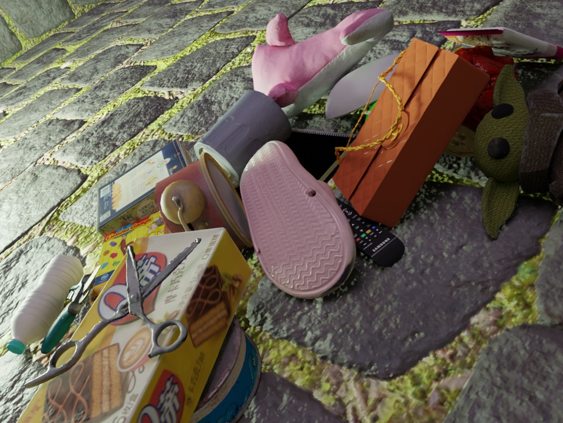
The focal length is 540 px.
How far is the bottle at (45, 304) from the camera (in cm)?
66.1
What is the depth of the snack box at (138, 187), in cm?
76.5
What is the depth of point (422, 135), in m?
0.525
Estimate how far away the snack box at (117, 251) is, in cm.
64.7
